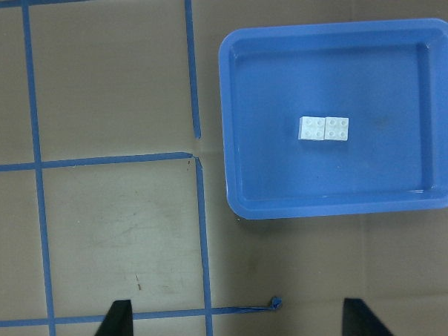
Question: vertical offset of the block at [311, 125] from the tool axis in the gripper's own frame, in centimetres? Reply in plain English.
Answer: Nudge it 9.8 cm up.

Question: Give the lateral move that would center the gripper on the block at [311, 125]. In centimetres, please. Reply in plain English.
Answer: About 12.9 cm right, I think.

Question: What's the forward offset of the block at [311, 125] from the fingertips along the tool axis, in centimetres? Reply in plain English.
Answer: Roughly 33.9 cm ahead of the tips.

